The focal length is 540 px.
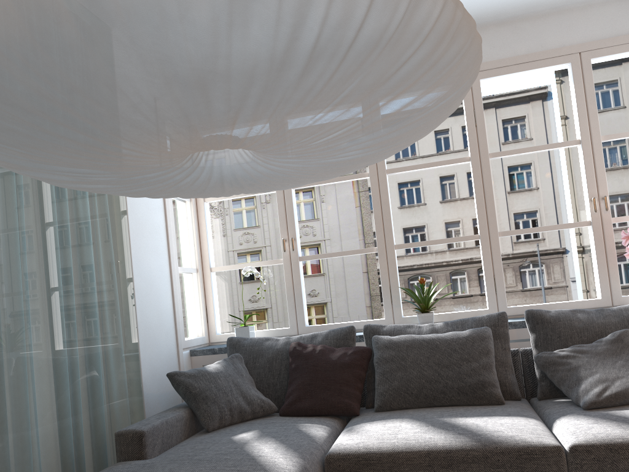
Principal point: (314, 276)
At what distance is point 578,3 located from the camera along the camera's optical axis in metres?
3.50

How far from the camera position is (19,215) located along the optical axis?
235 cm

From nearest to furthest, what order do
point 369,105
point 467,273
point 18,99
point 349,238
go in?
point 18,99, point 369,105, point 467,273, point 349,238

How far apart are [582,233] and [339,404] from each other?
171 feet

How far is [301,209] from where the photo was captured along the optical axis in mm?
62376

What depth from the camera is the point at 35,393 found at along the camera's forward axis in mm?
2320

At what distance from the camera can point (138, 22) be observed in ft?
2.97

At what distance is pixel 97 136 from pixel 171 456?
1611mm

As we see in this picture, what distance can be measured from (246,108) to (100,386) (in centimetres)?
207

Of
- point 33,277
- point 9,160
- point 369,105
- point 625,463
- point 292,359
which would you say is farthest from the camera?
point 292,359

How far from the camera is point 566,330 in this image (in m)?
2.88

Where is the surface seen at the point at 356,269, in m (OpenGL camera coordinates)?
(4.67, 0.82, -60.25)

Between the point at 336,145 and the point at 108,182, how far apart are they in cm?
67

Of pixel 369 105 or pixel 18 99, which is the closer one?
pixel 18 99

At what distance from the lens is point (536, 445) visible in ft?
6.94

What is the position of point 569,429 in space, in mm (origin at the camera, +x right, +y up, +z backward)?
(1047, -629, -2233)

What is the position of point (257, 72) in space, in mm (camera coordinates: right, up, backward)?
(-108, 389, -1032)

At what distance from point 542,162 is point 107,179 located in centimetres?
5689

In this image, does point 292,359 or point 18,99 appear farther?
point 292,359

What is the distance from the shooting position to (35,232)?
2.43 m

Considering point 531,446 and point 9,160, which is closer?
point 9,160

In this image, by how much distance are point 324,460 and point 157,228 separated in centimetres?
190

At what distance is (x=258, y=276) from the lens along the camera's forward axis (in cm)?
383
